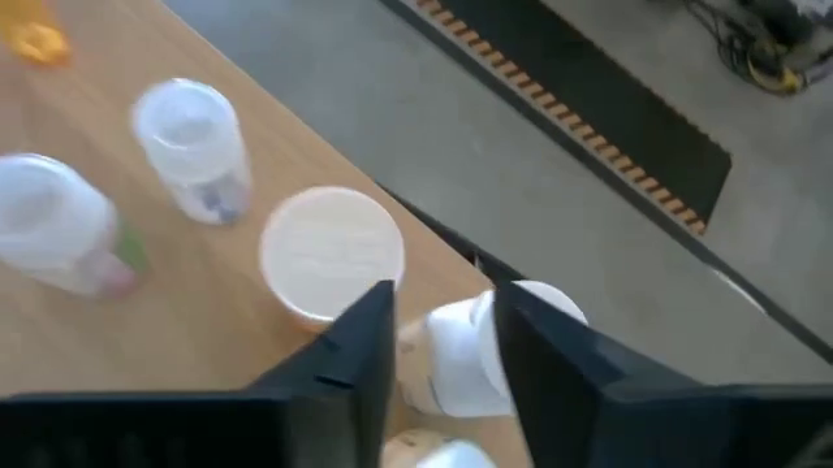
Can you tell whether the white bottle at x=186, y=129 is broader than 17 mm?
Yes.
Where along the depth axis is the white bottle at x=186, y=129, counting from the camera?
146 mm.
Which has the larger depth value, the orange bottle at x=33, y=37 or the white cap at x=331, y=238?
The orange bottle.
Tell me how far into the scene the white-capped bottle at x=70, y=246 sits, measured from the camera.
125 mm.
